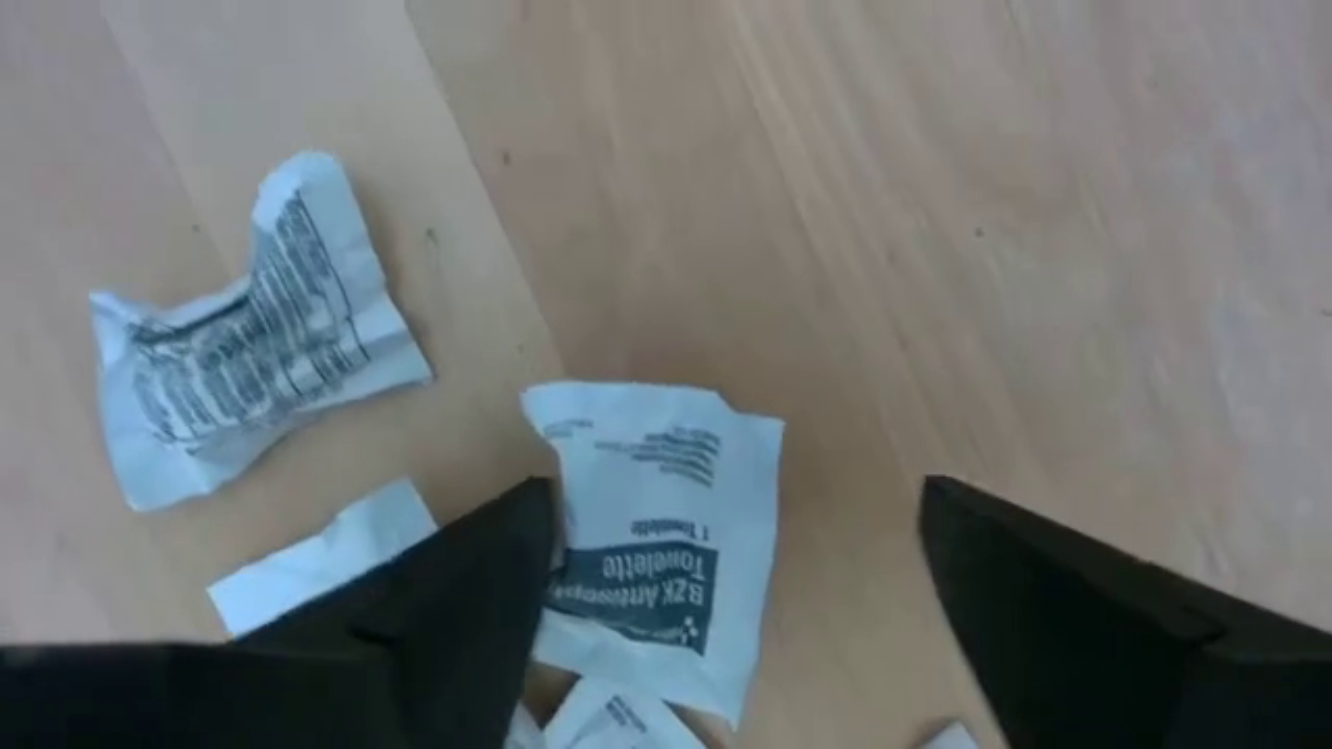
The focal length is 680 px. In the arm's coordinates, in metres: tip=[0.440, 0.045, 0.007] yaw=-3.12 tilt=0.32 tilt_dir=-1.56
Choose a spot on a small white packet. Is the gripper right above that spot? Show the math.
Small white packet: pixel (381, 523)
Going straight down, the gripper lands at: (731, 494)
Offset right in the picture ≈ -0.059 m
Offset up in the picture ≈ -0.005 m
Picture right, in the arm's axes = (cos(yaw), sin(yaw)) = (cos(-3.12), sin(-3.12)) = (-1.000, -0.022)
Picture up, in the arm's axes = (-sin(yaw), cos(yaw)) = (0.022, -1.000)
Move = offset right * picture right + offset up * picture up = -0.059 * (-1.000, -0.022) + (-0.005) * (0.022, -1.000) = (0.059, 0.006) m
New position = tip + move = (0.440, 0.045) + (0.059, 0.006) = (0.499, 0.051) m
Distance to move = sqrt(0.059^2 + 0.006^2) = 0.059 m
Lined up (within 0.02 m)? 0.059 >= 0.02, so no
